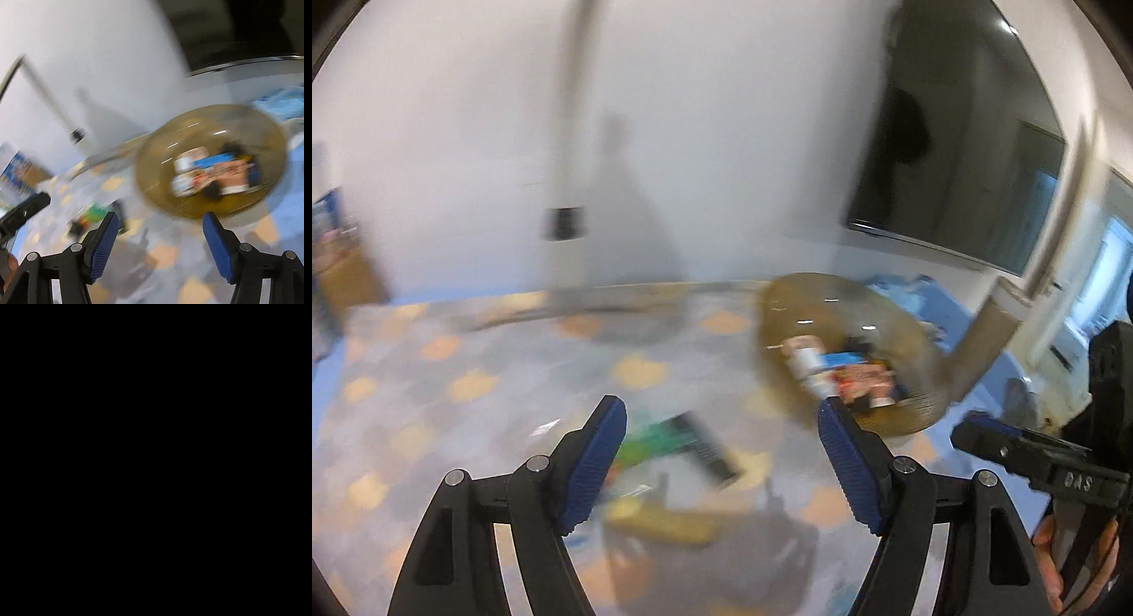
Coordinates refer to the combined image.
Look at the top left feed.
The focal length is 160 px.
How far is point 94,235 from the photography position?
8.1cm

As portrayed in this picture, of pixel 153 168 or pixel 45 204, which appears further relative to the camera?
pixel 153 168

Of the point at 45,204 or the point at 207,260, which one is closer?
the point at 45,204

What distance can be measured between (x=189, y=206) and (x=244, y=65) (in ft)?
1.289

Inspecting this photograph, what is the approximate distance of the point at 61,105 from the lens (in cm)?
46.3

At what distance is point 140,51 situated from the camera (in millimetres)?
363

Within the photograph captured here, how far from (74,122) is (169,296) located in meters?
0.535

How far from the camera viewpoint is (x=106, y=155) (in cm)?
46.8

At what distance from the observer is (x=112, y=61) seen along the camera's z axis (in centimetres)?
38.0

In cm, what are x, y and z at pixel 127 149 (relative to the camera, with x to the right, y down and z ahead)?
(-7.0, -0.8, 46.7)

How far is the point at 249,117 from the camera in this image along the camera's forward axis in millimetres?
285

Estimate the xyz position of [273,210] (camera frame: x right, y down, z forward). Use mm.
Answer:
(188, 85, 188)

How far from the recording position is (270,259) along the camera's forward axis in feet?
0.171

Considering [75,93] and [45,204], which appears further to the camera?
[75,93]

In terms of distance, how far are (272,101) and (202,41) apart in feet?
0.730

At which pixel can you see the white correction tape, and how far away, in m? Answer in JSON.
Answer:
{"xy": [182, 182], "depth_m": 0.296}

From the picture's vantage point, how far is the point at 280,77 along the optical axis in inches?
13.37

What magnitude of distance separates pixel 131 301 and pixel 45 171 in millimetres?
694

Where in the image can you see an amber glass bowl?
(157, 176)
